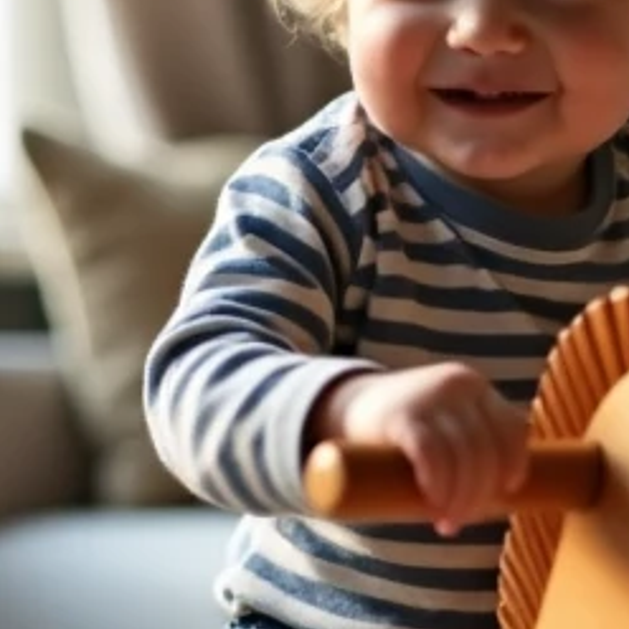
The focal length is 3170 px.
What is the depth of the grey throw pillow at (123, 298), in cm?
296.3
